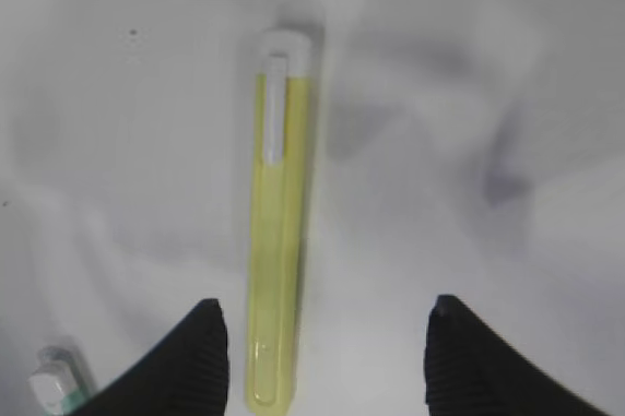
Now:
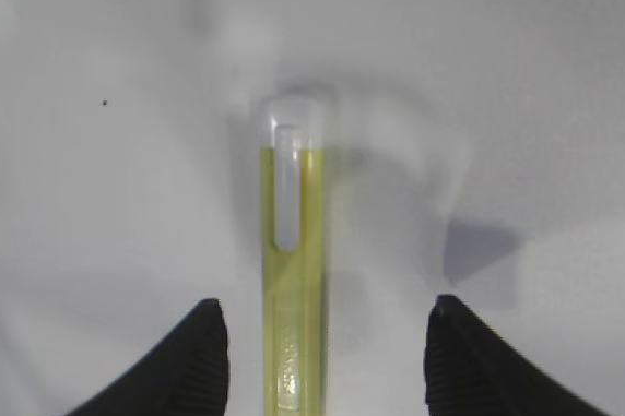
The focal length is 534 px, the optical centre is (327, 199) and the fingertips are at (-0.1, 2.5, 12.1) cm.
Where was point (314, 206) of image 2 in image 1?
[296, 128]
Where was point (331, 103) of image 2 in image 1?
[318, 35]
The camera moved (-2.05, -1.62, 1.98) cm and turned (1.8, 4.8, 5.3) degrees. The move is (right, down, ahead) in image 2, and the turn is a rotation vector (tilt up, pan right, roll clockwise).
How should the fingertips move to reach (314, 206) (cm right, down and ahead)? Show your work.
In image 1: (296, 128)
Lens distortion: small
With the camera's turn undone = (296, 128) rotated by (-1.8, -4.8, -5.3) degrees = (245, 150)
Disparity in x = 245 - 314 = -69 px
Pixels from centre = 245 - 327 = -82 px
Depth = (focal length × move right - pixels from centre × move ahead) / disparity = (534 × (-2.05) - (-82) × 1.98) / (-69) = (-1094.7 - (-162.36)) / (-69) = -932.34 / (-69) = 13.5 cm
Right of the camera = (x - centre x) × depth / focal length = (314 - 327) × 13.5 / 534 = -0.3 cm
Down from the camera = (y - centre y) × depth / focal length = (206 - 199) × 13.5 / 534 = 0.2 cm
Offset = (right, down, depth) - fingertips = (-0.3, 0.2, 13.5) - (-0.1, 2.5, 12.1) = (-0.2, -2.3, 1.4) cm
If I closed now, would that point be between the fingertips? no
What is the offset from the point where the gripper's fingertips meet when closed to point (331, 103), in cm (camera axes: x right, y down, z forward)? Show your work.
In image 1: (318, 35)
Lens distortion: small
With the camera's turn undone = (318, 35) rotated by (-1.8, -4.8, -5.3) degrees = (259, 56)
Disparity in x = 259 - 331 = -72 px
Pixels from centre = 259 - 327 = -68 px
Depth = (focal length × move right - pixels from centre × move ahead) / disparity = (534 × (-2.05) - (-68) × 1.98) / (-72) = (-1094.7 - (-134.64)) / (-72) = -960.06 / (-72) = 13.3 cm
Right of the camera = (x - centre x) × depth / focal length = (331 - 327) × 13.3 / 534 = 0.1 cm
Down from the camera = (y - centre y) × depth / focal length = (103 - 199) × 13.3 / 534 = -2.4 cm
Offset = (right, down, depth) - fingertips = (0.1, -2.4, 13.3) - (-0.1, 2.5, 12.1) = (0.2, -4.9, 1.2) cm
If I closed now, would that point be between the fingertips? no
